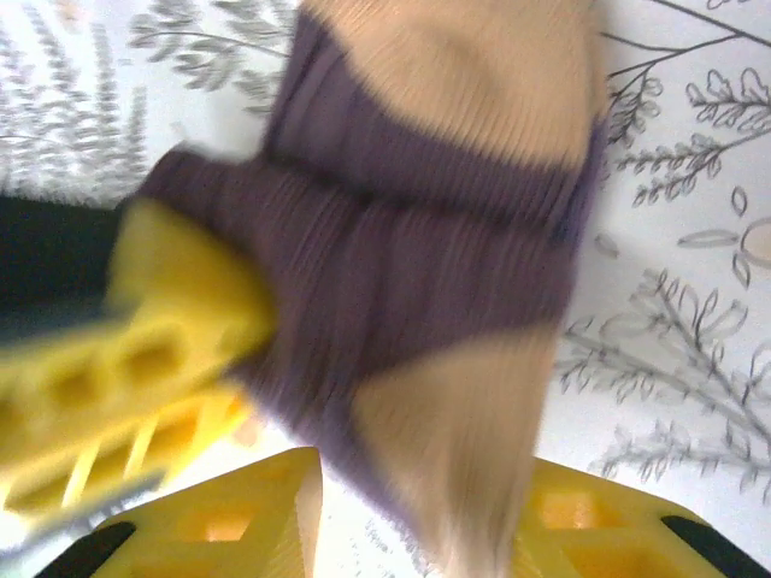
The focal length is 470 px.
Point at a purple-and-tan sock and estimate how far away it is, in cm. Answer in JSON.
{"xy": [411, 205], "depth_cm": 10.0}
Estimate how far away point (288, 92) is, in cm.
12.0
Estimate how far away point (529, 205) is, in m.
0.094
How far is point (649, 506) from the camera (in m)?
0.065
